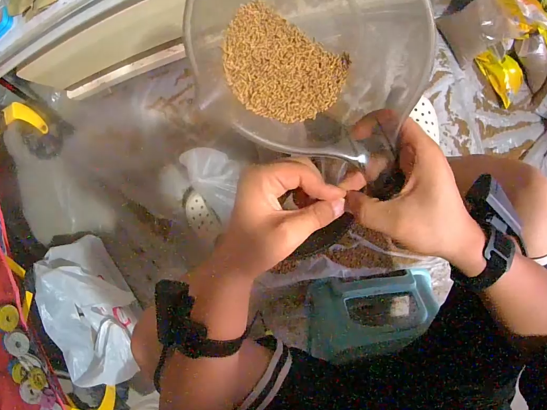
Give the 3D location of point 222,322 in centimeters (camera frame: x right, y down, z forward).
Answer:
(-4.2, 10.3, 26.9)

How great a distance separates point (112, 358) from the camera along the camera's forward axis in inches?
27.19

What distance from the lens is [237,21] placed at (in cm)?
23.5

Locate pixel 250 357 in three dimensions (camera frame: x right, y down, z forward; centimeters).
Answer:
(-2.5, 20.2, 39.2)

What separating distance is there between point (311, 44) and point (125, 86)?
0.749m

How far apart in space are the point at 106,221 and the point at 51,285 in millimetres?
258

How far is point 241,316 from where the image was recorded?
0.283 m

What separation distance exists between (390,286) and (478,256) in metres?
0.502

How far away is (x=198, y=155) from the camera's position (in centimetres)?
64.1

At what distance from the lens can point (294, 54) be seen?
0.258 metres

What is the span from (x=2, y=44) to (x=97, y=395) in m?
0.983

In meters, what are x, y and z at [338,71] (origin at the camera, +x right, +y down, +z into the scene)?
(0.061, -0.118, 0.270)

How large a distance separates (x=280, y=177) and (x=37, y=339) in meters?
0.851

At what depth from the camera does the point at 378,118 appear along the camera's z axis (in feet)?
0.768

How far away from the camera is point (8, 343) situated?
50.4cm

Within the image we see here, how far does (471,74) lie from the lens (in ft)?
2.290

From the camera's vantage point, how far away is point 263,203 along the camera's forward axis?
24.6 centimetres
